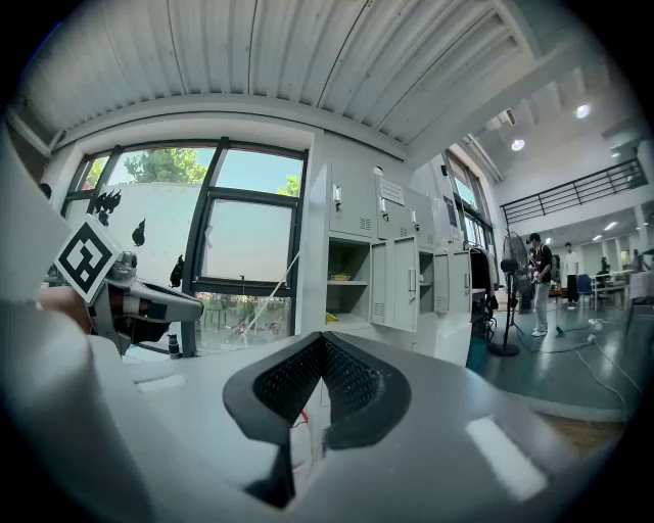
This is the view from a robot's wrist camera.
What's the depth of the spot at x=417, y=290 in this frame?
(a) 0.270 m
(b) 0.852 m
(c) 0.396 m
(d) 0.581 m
(d) 0.581 m

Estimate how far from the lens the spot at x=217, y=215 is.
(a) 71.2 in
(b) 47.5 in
(b) 47.5 in

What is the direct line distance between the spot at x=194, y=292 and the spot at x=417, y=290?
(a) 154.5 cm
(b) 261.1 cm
(a) 154.5 cm

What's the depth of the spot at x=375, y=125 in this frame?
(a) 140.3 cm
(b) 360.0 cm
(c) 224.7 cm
(a) 140.3 cm

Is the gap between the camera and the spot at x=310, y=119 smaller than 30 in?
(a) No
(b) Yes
(a) No

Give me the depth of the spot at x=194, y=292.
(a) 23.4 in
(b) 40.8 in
(b) 40.8 in

